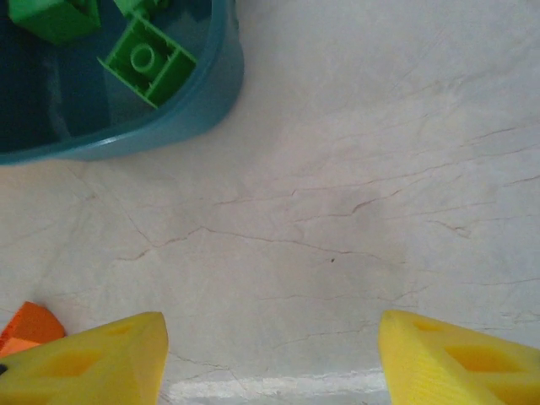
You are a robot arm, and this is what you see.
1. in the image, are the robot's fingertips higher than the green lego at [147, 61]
No.
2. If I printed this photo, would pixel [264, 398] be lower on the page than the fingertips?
Yes.
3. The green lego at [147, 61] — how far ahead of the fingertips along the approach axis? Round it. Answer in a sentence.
The gripper's remaining advance to be level with the green lego at [147, 61] is 5 in.
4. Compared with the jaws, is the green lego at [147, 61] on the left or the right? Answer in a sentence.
To grasp the green lego at [147, 61], the jaws have to slide left.
